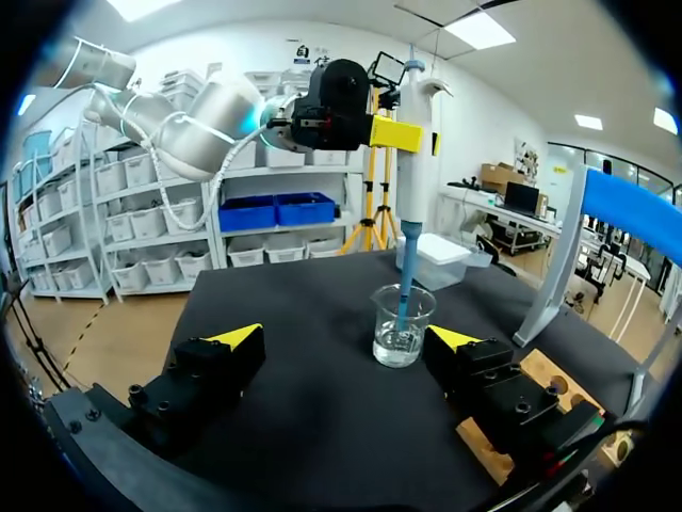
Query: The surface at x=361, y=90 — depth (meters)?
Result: Its depth is about 0.21 meters.
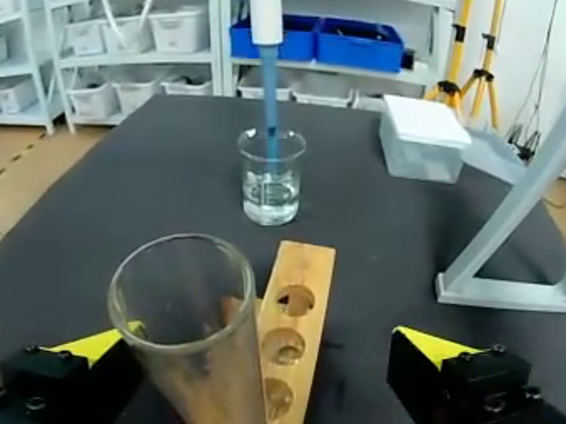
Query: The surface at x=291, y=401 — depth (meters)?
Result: Its depth is about 0.15 meters.
